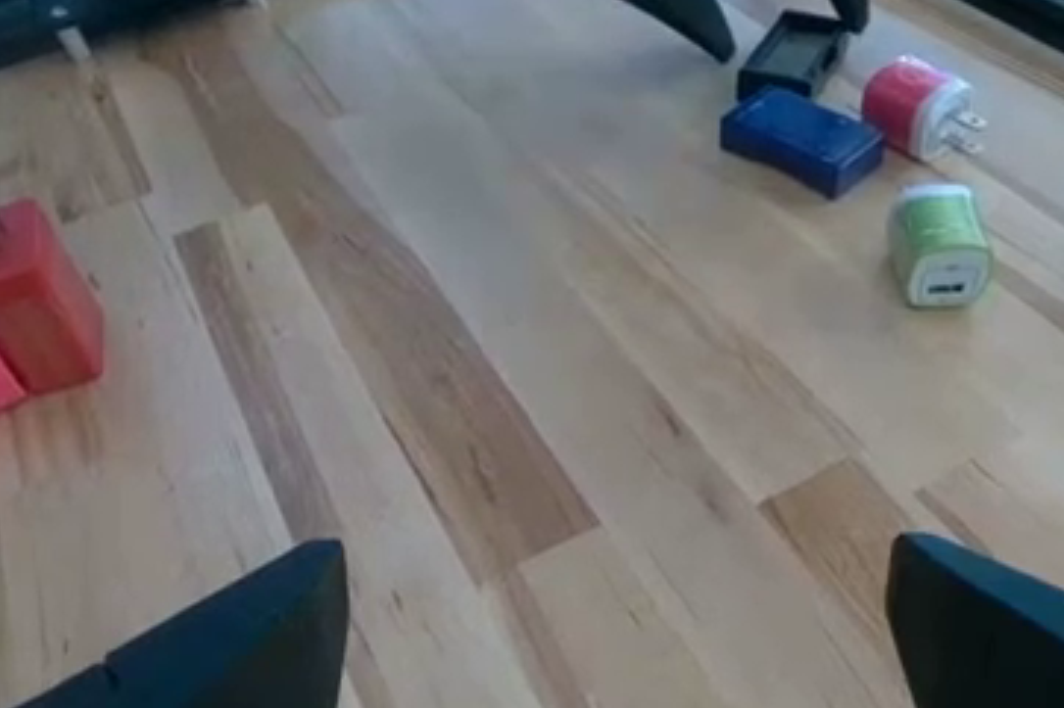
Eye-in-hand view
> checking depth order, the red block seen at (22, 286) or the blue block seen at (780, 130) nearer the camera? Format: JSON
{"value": "red block"}
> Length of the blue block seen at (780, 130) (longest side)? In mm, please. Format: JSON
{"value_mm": 64}
